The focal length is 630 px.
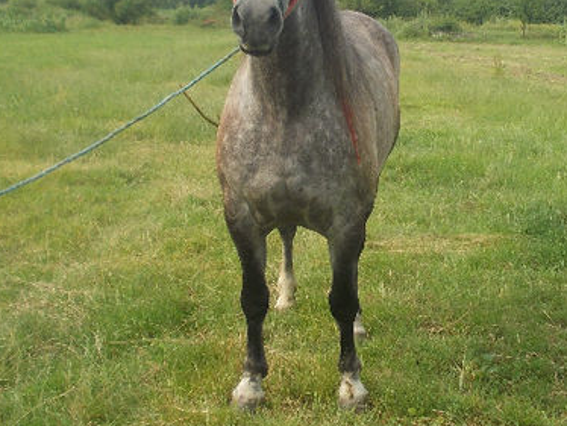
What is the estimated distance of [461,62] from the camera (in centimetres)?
2361

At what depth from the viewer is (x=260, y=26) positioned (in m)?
2.26

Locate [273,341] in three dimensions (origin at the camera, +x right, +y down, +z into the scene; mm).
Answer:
(-45, 778, 3982)

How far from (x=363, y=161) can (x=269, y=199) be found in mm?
514

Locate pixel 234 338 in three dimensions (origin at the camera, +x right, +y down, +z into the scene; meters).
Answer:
(-0.28, 0.74, 3.94)

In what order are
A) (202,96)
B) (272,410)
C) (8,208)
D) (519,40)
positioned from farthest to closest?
1. (519,40)
2. (202,96)
3. (8,208)
4. (272,410)

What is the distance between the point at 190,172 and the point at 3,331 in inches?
162

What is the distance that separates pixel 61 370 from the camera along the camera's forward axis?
3.69 m

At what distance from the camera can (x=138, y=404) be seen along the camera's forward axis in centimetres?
338

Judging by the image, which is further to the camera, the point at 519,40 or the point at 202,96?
the point at 519,40

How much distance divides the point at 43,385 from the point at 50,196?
3.94 meters

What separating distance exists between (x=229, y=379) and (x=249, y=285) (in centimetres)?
55

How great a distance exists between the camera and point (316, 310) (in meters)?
4.32

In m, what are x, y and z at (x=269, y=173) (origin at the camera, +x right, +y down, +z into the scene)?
(-0.06, -0.19, 2.98)

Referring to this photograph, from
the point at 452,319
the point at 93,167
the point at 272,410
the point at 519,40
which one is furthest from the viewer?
the point at 519,40

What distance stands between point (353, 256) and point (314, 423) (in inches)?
31.8

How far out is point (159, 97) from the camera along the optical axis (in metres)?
13.5

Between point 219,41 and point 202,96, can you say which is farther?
point 219,41

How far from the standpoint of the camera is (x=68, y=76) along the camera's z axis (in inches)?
656

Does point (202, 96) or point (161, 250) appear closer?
point (161, 250)

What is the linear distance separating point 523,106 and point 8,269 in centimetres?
941

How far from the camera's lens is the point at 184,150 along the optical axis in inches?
361

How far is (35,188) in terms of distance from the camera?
742 cm
